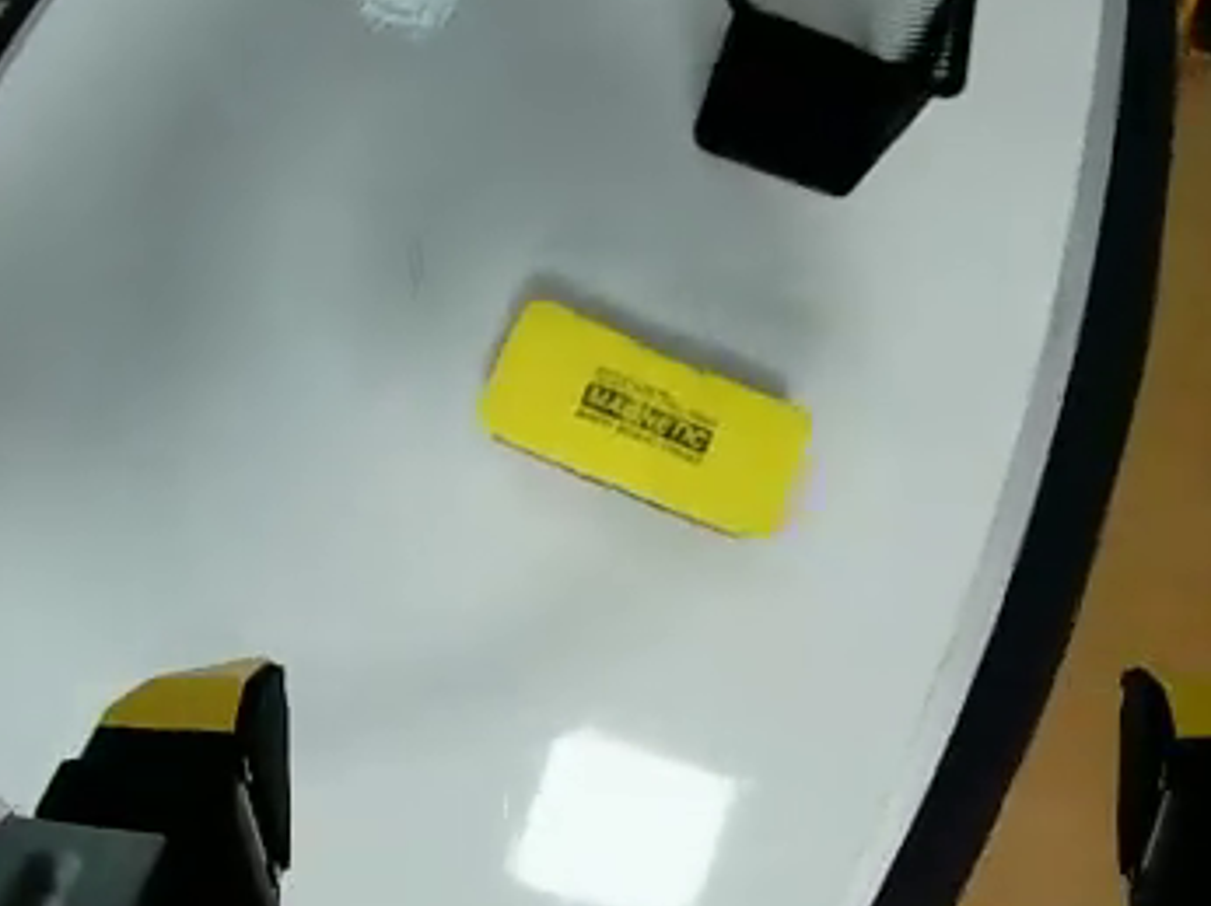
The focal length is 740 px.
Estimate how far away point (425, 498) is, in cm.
25.6
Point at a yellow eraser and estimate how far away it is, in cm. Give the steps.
Pixel: (645, 414)
Endpoints: (493, 356), (799, 487)
Apparent size = √((799 - 493)² + (487 - 356)²) = 333 px
Real size ≈ 11.3 cm
Depth = focal length · real size / apparent size = 740 · 11.3 / 333 = 25.1 cm
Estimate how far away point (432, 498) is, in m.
0.257
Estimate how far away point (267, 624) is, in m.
0.236
